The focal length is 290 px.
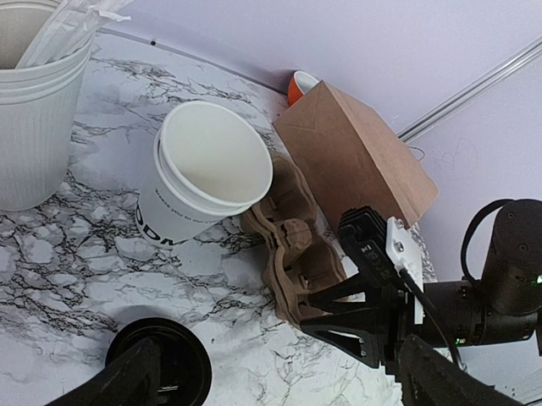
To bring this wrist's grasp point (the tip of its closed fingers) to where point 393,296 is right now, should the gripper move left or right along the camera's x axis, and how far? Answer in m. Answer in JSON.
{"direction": "right", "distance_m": 0.089}

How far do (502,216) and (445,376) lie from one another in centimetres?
13.3

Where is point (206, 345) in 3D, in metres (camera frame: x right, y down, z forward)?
(-0.067, 0.130, 0.246)

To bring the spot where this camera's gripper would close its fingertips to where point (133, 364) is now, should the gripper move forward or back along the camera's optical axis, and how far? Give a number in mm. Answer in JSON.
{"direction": "back", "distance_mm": 18}

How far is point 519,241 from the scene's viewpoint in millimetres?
126

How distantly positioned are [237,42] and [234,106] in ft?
0.459

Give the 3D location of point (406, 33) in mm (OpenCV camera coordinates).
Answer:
(276, -373, 487)

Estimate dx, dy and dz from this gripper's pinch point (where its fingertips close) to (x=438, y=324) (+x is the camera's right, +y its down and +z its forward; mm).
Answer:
(118, 32, 83)

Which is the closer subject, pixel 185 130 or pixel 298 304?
pixel 185 130

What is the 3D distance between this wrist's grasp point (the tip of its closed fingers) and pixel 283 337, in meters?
0.231

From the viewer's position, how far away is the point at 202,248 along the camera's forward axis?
293 mm

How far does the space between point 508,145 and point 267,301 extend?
774 millimetres

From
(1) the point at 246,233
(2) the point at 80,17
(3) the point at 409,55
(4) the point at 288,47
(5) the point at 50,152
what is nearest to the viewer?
(2) the point at 80,17

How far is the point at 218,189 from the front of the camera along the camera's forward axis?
24.7 centimetres

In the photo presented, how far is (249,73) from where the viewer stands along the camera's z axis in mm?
522

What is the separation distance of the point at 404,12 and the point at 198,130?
1.660ft

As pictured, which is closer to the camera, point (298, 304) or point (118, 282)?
point (118, 282)

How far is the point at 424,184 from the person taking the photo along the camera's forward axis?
0.527 metres

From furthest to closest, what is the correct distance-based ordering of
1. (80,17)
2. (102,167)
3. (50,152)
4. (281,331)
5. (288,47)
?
1. (288,47)
2. (281,331)
3. (102,167)
4. (50,152)
5. (80,17)

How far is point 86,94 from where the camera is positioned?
271mm

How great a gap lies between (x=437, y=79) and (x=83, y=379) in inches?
35.19

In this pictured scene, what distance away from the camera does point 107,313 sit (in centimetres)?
20.2

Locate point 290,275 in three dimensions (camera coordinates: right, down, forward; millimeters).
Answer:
(17, 80, 336)

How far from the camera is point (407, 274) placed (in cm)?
16.4

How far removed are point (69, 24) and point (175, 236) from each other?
181 millimetres

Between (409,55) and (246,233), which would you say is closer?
(246,233)

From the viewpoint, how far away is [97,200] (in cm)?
23.9
